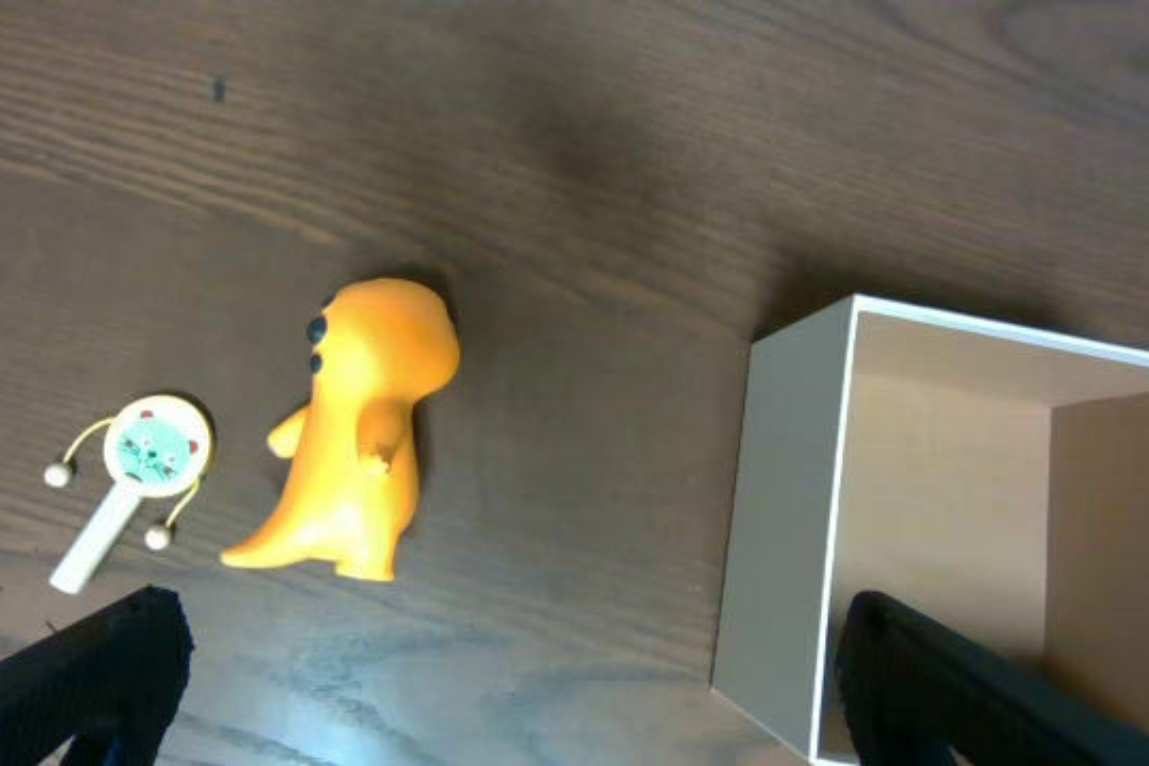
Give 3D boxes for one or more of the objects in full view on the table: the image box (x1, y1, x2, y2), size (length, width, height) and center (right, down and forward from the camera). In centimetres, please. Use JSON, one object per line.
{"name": "orange dinosaur toy", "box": [221, 279, 460, 581], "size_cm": [13.7, 7.7, 8.3], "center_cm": [-10.2, 2.0, 30.9]}

